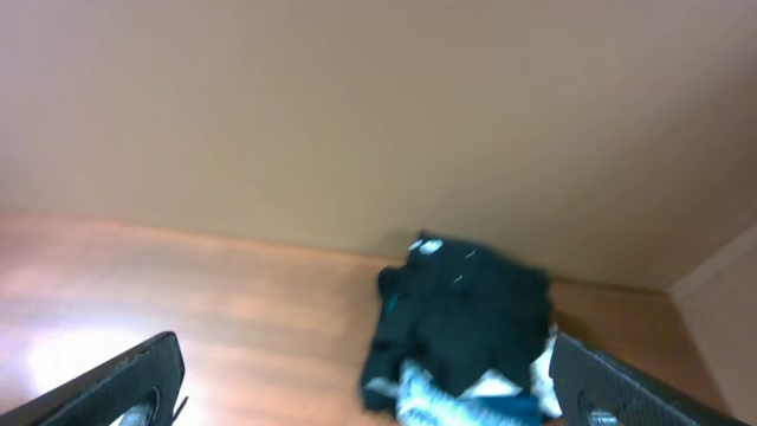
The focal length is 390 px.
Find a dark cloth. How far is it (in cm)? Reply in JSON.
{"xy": [464, 321], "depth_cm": 49.6}
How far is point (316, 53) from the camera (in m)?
0.502
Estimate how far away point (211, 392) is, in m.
0.580
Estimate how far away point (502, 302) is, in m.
0.515
